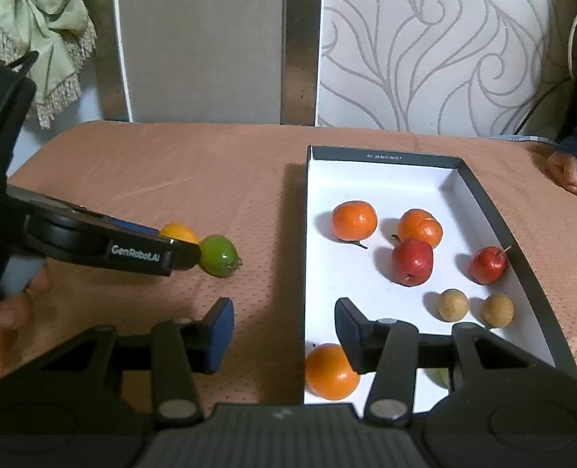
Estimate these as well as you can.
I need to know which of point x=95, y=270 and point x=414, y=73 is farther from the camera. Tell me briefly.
Looks like point x=414, y=73.

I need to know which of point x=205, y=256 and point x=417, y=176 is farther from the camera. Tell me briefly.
Looks like point x=417, y=176.

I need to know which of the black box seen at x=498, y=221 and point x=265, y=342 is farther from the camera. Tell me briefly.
Looks like the black box seen at x=498, y=221.

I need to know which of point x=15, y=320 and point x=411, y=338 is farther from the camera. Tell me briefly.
Looks like point x=15, y=320.

